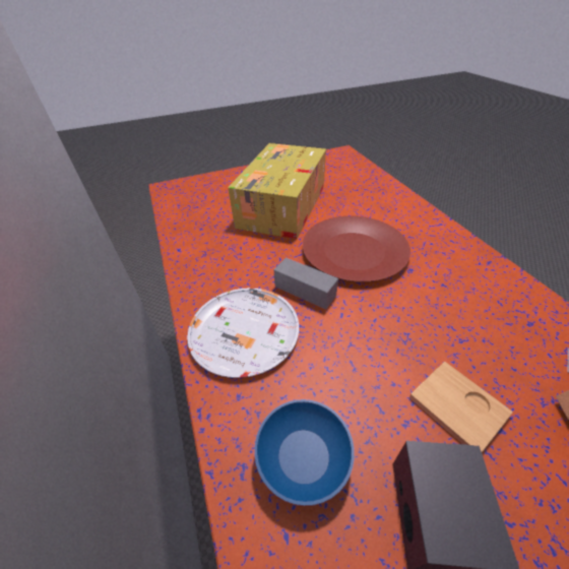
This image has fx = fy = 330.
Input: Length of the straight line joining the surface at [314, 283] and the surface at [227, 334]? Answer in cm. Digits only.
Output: 17.1
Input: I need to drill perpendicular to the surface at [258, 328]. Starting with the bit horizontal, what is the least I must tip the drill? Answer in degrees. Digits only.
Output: 90
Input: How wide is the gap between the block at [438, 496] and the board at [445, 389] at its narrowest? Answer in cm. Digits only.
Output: 3.2
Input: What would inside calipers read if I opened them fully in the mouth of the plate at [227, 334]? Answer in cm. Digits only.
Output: 17.5
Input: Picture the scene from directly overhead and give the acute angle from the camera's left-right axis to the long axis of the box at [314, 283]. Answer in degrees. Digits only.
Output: 34
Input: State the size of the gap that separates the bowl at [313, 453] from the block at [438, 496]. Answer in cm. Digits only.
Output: 5.0
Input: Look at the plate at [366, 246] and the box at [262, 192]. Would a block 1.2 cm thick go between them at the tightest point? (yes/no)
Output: Yes.
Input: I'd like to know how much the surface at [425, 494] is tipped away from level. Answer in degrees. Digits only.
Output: 0
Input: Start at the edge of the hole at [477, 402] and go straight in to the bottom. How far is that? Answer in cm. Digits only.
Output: 0.6
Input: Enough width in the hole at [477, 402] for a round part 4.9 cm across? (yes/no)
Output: No.
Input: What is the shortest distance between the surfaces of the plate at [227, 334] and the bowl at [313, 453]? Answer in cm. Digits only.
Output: 7.0
